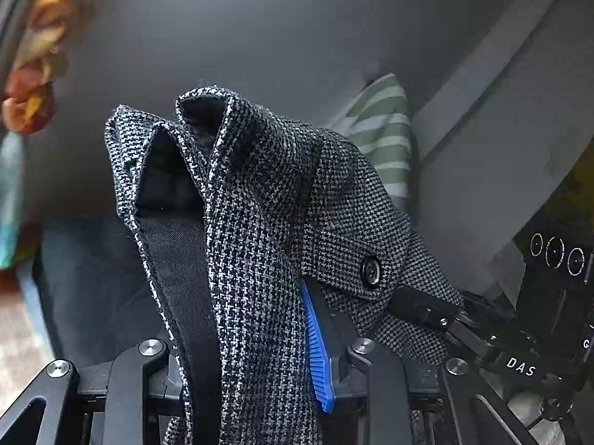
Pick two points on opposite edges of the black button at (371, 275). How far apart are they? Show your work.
Real size: about 1.7 cm
Endpoints: (371, 255), (371, 289)
Apparent size = 289 - 255 = 34 px
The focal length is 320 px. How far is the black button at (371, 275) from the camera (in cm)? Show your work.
Distance from the camera = focal length * real size / apparent size = 320 * 1.7 / 34 = 16.0 cm
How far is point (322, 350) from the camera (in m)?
0.09
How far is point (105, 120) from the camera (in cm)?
24.5
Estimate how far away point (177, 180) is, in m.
0.10
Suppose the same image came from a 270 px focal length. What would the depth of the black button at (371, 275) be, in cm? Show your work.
Distance from the camera = focal length * real size / apparent size = 270 * 1.7 / 34 = 13.5 cm
